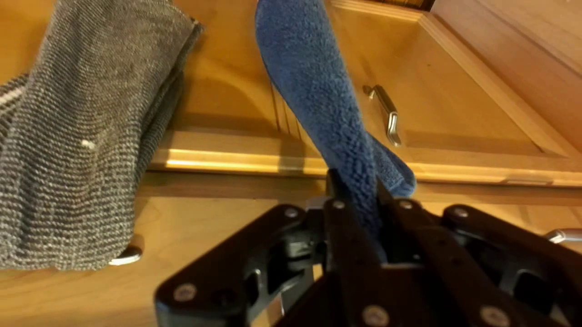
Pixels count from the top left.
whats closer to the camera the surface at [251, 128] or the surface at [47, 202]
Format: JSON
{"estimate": "surface at [47, 202]"}
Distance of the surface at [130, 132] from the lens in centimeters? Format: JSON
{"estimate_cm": 22.5}
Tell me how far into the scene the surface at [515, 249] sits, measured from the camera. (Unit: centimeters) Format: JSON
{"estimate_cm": 10.2}
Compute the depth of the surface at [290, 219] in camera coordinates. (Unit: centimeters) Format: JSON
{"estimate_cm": 11.7}
